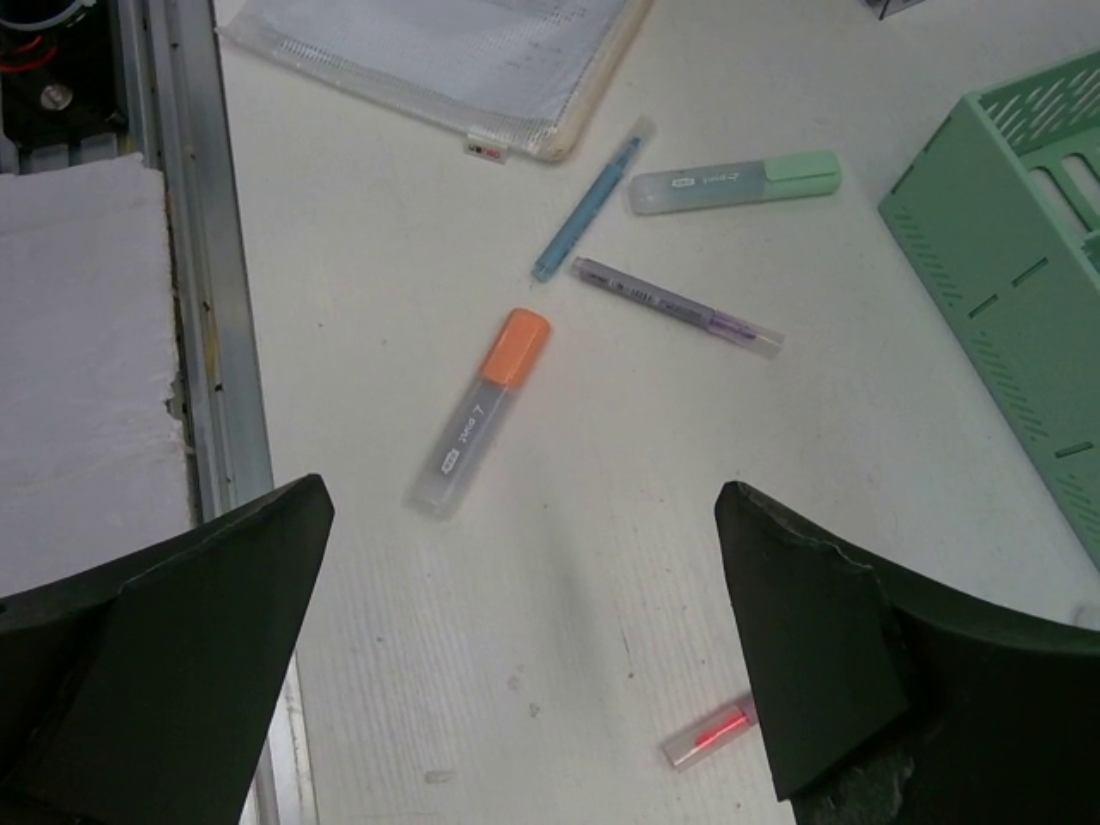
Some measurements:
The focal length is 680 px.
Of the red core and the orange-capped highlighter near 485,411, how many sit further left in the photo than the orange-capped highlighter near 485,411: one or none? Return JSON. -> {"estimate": "none"}
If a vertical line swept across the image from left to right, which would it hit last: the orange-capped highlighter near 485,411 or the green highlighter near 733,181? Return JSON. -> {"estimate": "the green highlighter"}
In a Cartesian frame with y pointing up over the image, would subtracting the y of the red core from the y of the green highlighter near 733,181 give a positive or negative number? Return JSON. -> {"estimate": "positive"}
